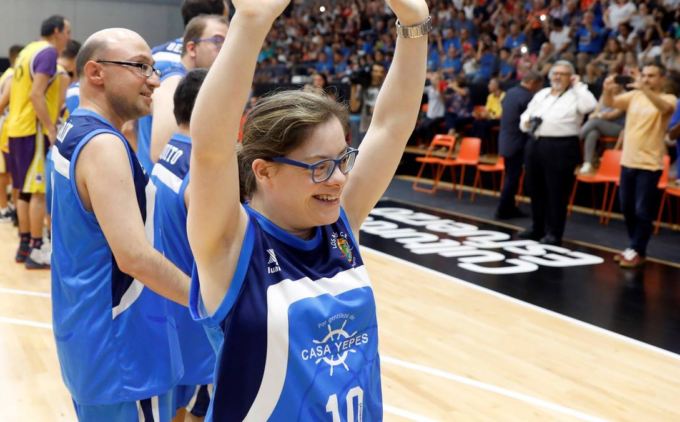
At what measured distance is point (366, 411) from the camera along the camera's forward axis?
137cm

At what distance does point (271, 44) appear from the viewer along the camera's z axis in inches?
895

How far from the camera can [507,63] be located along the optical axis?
11.7 meters

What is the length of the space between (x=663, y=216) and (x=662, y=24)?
3515 millimetres

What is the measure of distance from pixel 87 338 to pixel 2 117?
6912 millimetres

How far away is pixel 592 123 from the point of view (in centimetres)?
871

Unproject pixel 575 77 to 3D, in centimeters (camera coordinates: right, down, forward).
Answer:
(228, -129, 695)

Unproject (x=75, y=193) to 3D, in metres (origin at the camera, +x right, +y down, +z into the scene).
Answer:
(-0.67, -0.04, 1.87)

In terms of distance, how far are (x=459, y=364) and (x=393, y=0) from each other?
9.37ft

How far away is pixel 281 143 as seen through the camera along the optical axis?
1.32 metres

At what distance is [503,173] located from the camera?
9580 millimetres

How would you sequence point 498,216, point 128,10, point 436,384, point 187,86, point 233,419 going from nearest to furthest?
point 233,419 → point 187,86 → point 436,384 → point 498,216 → point 128,10

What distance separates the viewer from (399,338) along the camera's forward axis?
4383mm

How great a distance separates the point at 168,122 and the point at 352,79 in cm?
997

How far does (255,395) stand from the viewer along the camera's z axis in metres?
1.31

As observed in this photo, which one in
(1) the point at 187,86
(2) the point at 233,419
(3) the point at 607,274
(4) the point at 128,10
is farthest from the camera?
(4) the point at 128,10

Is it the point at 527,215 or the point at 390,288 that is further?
the point at 527,215

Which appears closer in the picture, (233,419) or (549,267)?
(233,419)

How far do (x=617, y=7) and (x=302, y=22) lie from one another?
1266 centimetres

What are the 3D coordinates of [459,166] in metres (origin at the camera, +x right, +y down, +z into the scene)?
(1.76, -0.66, 10.71)

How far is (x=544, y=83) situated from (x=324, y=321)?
31.7 feet

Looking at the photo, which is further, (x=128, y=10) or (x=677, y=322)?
(x=128, y=10)

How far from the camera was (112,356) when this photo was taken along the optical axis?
6.09 ft
